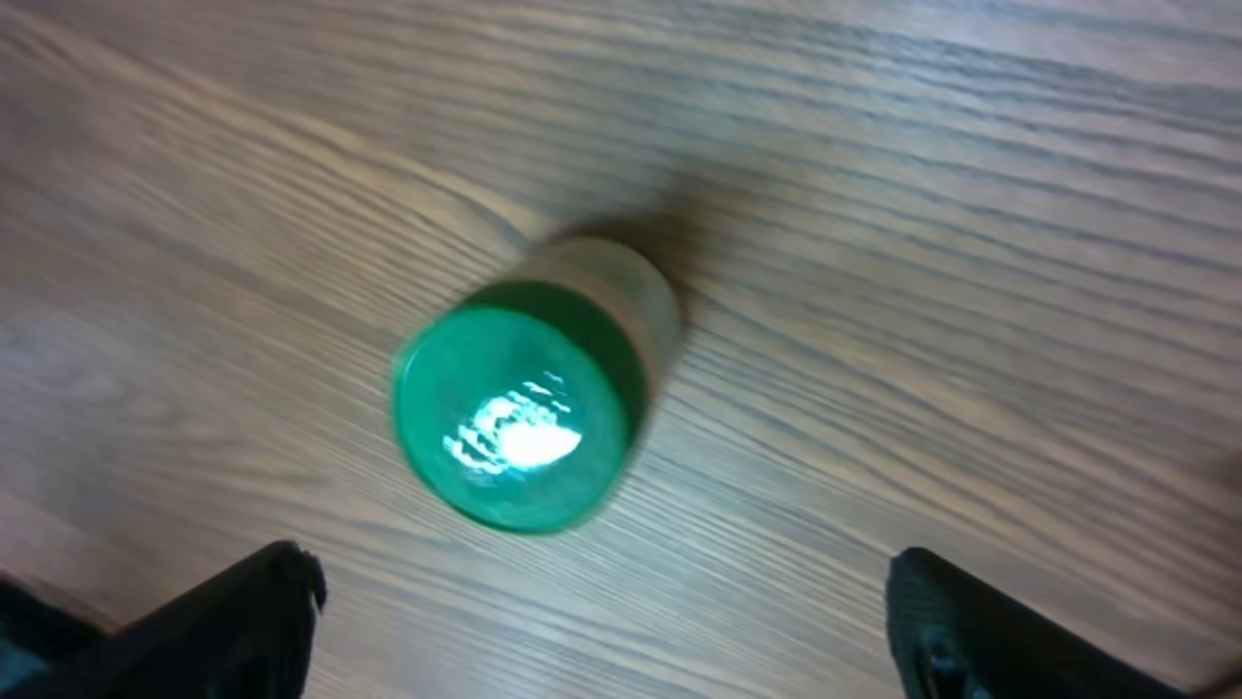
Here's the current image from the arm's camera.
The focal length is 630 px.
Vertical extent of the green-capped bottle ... 0.090 m.
